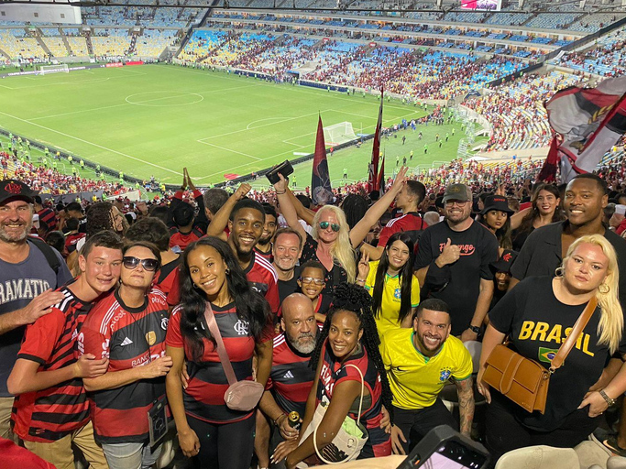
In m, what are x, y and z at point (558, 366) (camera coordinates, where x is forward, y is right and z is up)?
(3.24, 1.54, -0.83)

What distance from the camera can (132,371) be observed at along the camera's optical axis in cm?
330

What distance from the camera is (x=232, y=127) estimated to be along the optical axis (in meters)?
40.5

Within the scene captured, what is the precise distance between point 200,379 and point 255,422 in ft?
1.92

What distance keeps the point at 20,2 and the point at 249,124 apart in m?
27.1

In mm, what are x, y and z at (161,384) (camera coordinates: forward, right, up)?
(3536, -1030, -1021)

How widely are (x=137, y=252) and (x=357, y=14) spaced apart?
71942 mm

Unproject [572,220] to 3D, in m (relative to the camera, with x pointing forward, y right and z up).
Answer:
(3.91, 1.97, 0.11)

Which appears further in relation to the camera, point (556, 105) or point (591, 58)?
point (591, 58)

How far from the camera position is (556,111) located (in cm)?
981

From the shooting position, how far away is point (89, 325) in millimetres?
3285

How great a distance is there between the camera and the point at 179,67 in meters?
68.0

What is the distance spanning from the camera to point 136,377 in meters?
3.29

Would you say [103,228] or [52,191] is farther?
[52,191]

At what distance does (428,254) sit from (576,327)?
1963 mm

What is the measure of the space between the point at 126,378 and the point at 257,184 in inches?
1046

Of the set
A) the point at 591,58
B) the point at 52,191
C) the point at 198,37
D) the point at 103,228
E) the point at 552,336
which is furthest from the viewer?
the point at 198,37

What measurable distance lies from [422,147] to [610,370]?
1284 inches

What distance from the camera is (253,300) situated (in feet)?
11.6

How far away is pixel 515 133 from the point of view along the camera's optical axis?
33.9m

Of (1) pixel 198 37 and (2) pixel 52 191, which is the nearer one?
(2) pixel 52 191

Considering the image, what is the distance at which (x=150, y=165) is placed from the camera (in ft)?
105

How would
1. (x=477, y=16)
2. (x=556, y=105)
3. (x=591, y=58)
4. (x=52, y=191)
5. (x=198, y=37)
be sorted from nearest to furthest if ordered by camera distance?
(x=556, y=105), (x=52, y=191), (x=591, y=58), (x=477, y=16), (x=198, y=37)
